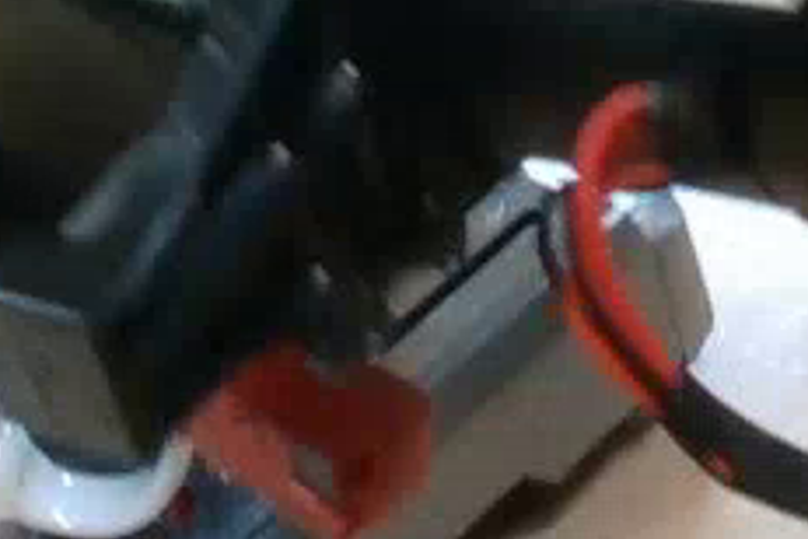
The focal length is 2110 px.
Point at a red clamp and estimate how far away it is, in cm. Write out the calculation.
Location: (337, 446)
Opposite edges: (270, 503), (365, 369)
Size in pixels = √((365 - 270)² + (503 - 369)²) = 164 px
Real size ≈ 2.3 cm
Distance from the camera = focal length × real size / size in pixels = 2110 × 2.3 / 164 = 29.6 cm
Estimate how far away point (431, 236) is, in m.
0.248
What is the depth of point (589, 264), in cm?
22.5
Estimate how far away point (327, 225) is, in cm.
22.9
